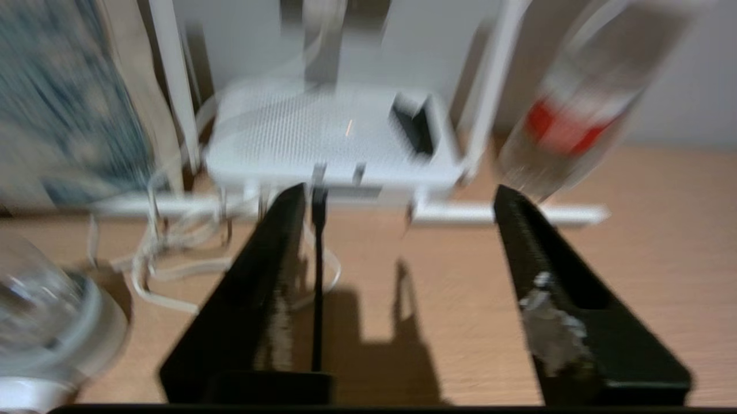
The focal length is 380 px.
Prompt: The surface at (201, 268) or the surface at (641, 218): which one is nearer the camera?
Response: the surface at (201, 268)

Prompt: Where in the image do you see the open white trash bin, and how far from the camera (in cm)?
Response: I'd need a view that shows the open white trash bin, and this one doesn't.

